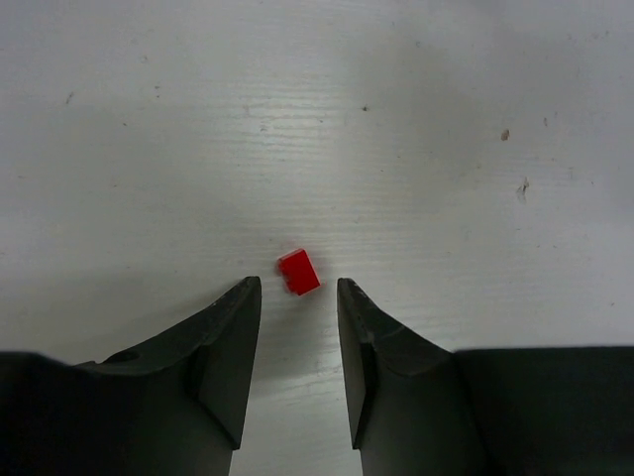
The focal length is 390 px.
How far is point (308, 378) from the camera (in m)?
0.162
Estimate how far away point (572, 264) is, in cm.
19.5
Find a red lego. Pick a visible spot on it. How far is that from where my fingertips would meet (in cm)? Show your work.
Where the fingertips would meet: pixel (304, 285), depth ~ 14.9 cm
Red lego: pixel (295, 268), depth ~ 15.2 cm
Ahead = object depth - fingertip depth = 15.2 - 14.9 = 0.3 cm
Right of the fingertips ~ -0.3 cm
Down from the fingertips ~ -0.7 cm
Distance = sqrt(ahead**2 + right**2 + down**2) = sqrt(0.3**2 + (-0.3)**2 + (-0.7)**2) = 0.8 cm
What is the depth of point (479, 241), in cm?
18.0
